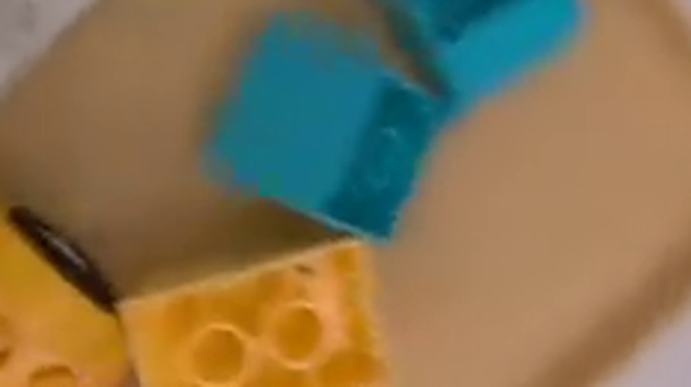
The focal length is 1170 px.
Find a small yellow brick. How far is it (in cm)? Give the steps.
Pixel: (257, 349)
Edge pixels: (141, 381), (374, 318)
Apparent size = √((374 - 141)² + (381 - 318)²) = 241 px
True size ≈ 4.8 cm
Distance from the camera = focal length · true size / apparent size = 1170 · 4.8 / 241 = 23.3 cm
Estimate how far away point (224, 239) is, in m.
0.25
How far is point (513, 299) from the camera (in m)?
0.26
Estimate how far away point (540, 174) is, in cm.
25.6
